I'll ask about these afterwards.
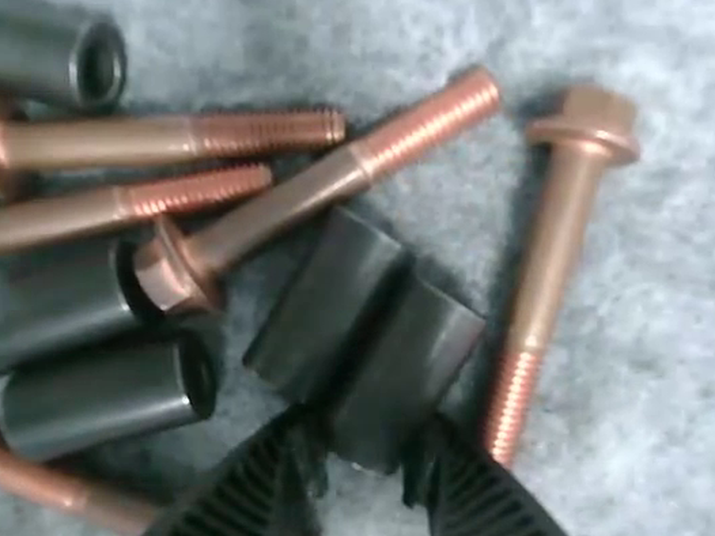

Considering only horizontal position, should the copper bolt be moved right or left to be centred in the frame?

Left.

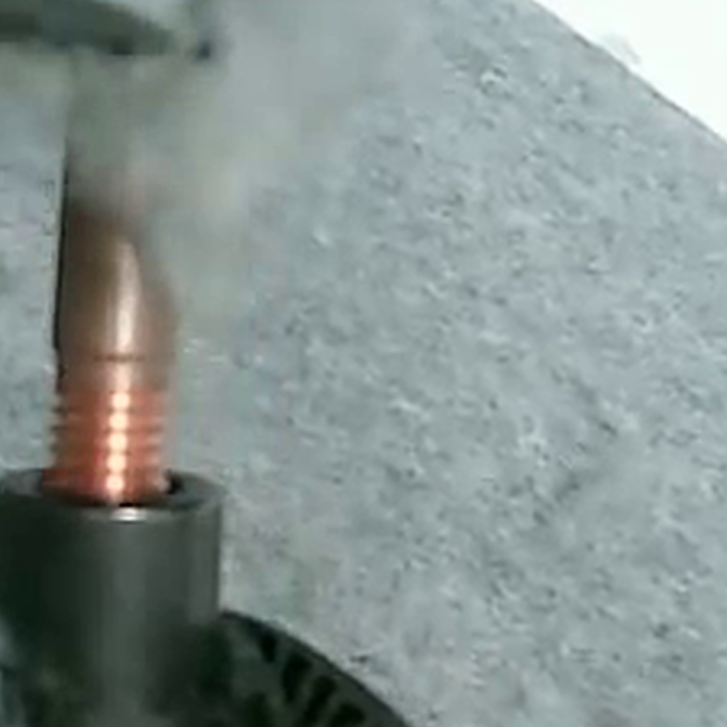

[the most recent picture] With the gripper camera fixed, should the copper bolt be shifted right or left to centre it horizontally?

Right.

